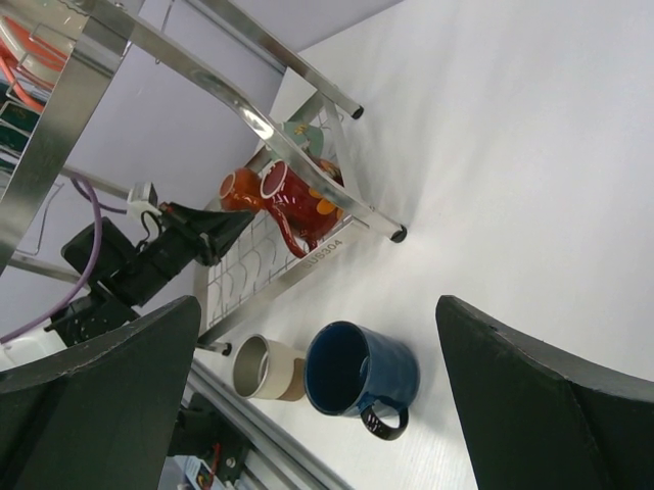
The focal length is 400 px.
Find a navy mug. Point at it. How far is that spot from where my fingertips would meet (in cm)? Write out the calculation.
Where the fingertips would meet: pixel (316, 302), depth ≈ 14.9 cm
Navy mug: pixel (358, 368), depth ≈ 45.4 cm
Ahead = object depth - fingertip depth = 45.4 - 14.9 = 30.5 cm
Right of the fingertips ≈ 3.9 cm
Down from the fingertips ≈ 11.6 cm
Distance = sqrt(ahead^2 + right^2 + down^2) = sqrt(30.5^2 + 3.9^2 + 11.6^2) = 32.9 cm
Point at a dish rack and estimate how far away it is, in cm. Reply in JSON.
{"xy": [114, 28], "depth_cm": 31.5}
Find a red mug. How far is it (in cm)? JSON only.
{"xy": [300, 211], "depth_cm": 49.6}
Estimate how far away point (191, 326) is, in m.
0.140
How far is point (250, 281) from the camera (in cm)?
69.4
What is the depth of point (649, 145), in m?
0.330
